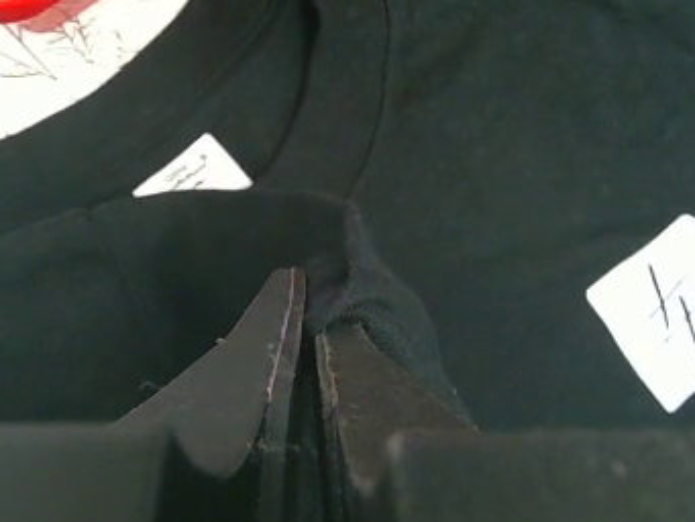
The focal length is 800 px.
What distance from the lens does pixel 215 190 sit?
0.239m

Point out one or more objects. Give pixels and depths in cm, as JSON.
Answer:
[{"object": "white square tag", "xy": [675, 310], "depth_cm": 27.8}, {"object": "white neck label", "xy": [194, 166], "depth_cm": 24.3}, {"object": "collar", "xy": [347, 27], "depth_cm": 25.5}]

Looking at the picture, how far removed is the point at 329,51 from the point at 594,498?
0.235m

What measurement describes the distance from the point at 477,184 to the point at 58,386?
14.4 cm

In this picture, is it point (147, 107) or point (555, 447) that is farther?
point (147, 107)

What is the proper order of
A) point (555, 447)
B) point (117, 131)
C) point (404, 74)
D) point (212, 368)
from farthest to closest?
point (404, 74) > point (117, 131) > point (212, 368) > point (555, 447)

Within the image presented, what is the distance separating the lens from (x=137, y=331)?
231 millimetres

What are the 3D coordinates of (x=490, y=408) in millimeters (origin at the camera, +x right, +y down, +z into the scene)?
(45, 47, 262)

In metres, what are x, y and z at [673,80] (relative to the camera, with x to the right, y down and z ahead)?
(0.115, -0.064, 0.282)

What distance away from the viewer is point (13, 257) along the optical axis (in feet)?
0.739

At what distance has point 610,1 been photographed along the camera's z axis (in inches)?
10.94

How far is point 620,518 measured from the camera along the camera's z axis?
33mm

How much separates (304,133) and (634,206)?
0.116 meters

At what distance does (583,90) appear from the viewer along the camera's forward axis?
274mm

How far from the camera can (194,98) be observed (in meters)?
0.245

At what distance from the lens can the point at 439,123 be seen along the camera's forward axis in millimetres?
262

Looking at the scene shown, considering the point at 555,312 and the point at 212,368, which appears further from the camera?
the point at 555,312

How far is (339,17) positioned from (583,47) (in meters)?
0.087
